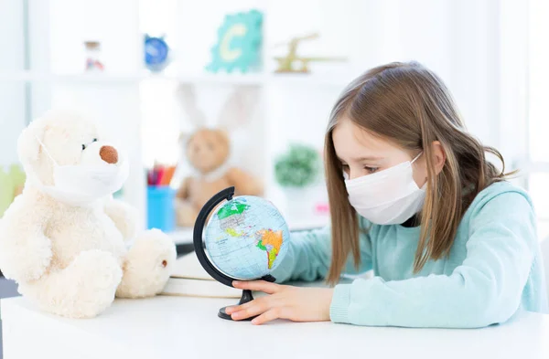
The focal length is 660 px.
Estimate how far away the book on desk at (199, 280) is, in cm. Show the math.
Endpoints: (164, 286), (242, 291)
Real size: about 14.0 cm
Size in pixels = sqrt((242 - 164)^2 + (291 - 286)^2) = 78 px
Depth = focal length * real size / size in pixels = 660 * 14.0 / 78 = 118.5 cm
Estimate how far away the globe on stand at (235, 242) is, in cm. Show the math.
Endpoints: (232, 186), (232, 287)
Real size: about 15.2 cm
Size in pixels = 287 - 186 = 101 px
Depth = focal length * real size / size in pixels = 660 * 15.2 / 101 = 99.3 cm
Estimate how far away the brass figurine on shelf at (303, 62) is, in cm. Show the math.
Endpoints: (274, 72), (346, 58)
Real size: about 26.8 cm
Size in pixels = sqrt((346 - 274)^2 + (72 - 58)^2) = 73 px
Depth = focal length * real size / size in pixels = 660 * 26.8 / 73 = 242.3 cm
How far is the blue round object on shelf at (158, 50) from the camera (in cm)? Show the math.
Endpoints: (156, 37), (156, 71)
Real size: about 11.6 cm
Size in pixels = 71 - 37 = 34 px
Depth = focal length * real size / size in pixels = 660 * 11.6 / 34 = 225.2 cm
